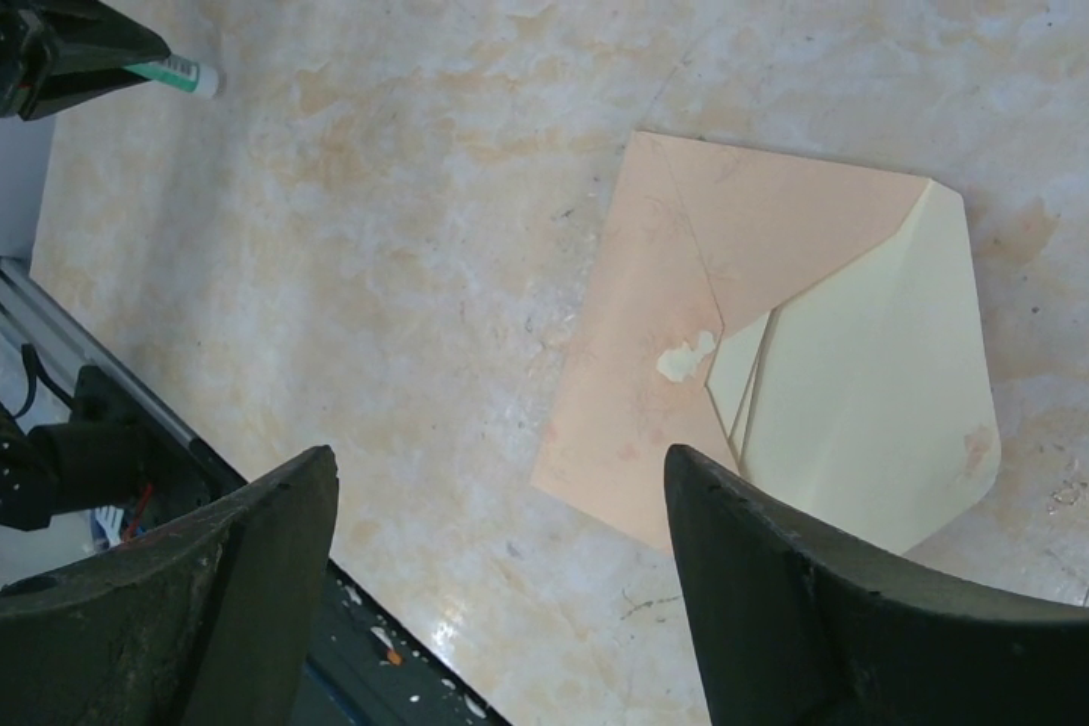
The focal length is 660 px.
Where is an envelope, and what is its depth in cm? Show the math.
Pixel: (778, 347)
Edge pixels: (576, 328), (990, 395)
Span in pixels = √((990 - 576)² + (395 - 328)²) = 419 px
Actual span ≈ 15.2 cm
Depth = focal length × actual span / span in pixels = 660 × 15.2 / 419 = 23.9 cm
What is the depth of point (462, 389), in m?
0.325
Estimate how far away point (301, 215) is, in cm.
38.8
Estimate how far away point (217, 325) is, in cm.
43.8
